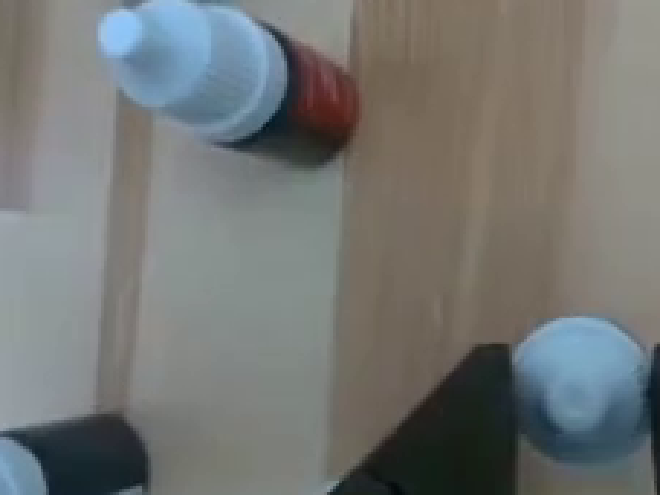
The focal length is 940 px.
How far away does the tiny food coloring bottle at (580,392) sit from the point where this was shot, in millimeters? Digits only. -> 104
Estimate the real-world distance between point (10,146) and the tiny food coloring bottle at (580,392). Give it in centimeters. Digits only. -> 12.1
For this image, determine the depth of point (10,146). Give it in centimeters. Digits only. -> 18.2
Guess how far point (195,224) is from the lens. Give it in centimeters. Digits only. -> 16.5
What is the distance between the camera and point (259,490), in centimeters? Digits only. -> 15.9
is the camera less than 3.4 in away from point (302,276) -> No
